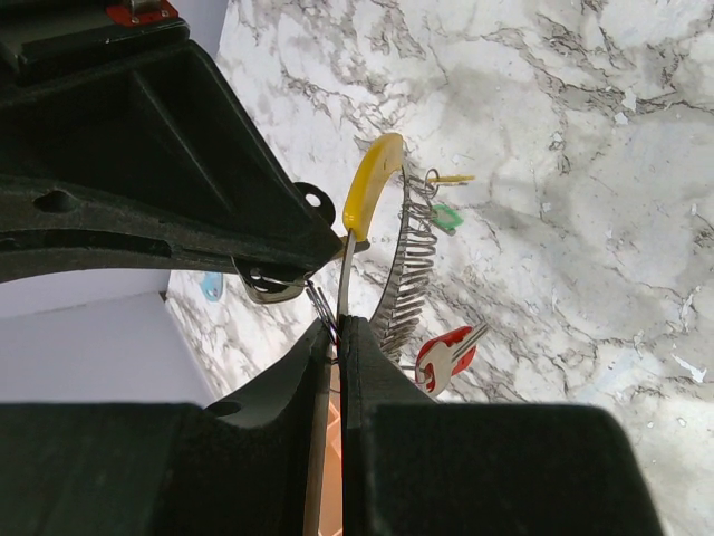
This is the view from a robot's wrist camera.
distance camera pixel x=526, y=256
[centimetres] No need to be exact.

I'd estimate 31 centimetres.

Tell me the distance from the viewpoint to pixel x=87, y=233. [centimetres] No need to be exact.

12 centimetres or so.

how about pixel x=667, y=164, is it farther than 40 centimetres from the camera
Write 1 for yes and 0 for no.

0

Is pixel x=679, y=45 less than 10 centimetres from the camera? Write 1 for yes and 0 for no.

0

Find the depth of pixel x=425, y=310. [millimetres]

Around 386 millimetres.

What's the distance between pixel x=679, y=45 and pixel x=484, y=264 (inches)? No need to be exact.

roughly 7 inches

